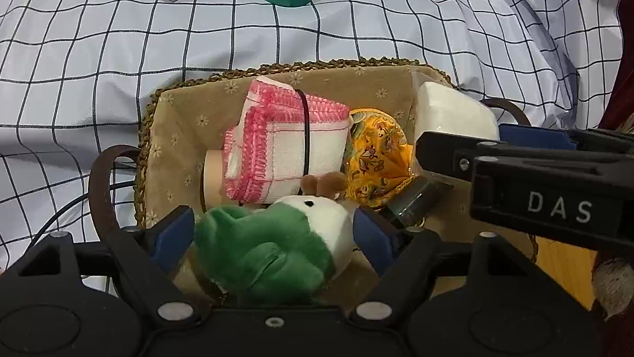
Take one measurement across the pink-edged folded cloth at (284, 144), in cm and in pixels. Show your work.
True size: about 7.7 cm
Edges: (264, 202), (303, 92)
Size in pixels = sqrt((303 - 264)^2 + (202 - 92)^2) = 117 px
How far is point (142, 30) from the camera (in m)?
0.245
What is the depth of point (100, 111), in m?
0.219
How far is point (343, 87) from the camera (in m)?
0.252
